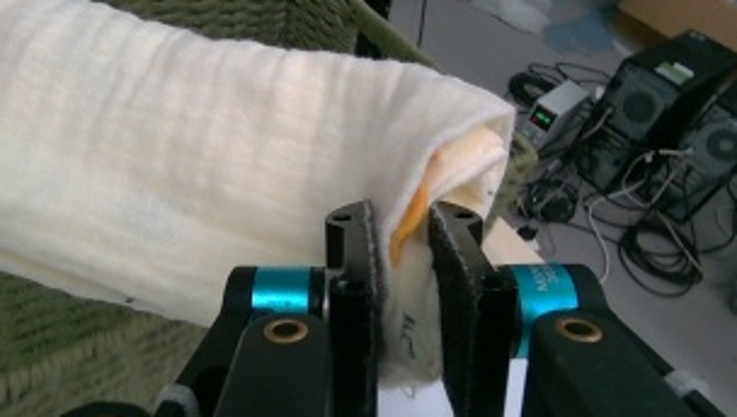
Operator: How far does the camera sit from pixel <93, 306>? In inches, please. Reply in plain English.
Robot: Measured from the camera, pixel <93, 306> is 12 inches away.
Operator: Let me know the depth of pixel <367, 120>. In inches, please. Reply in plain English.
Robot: Relative to the camera, pixel <367, 120> sits at a depth of 4 inches.
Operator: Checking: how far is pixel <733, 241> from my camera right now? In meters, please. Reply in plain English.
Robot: Seen from the camera, pixel <733, 241> lies at a depth of 1.55 meters.
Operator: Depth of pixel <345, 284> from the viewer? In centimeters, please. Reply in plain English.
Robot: The z-distance from the camera to pixel <345, 284> is 8 centimeters.
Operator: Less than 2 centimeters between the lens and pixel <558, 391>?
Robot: no
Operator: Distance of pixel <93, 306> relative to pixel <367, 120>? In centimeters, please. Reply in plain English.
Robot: The real-world distance between pixel <367, 120> and pixel <93, 306> is approximately 25 centimeters.
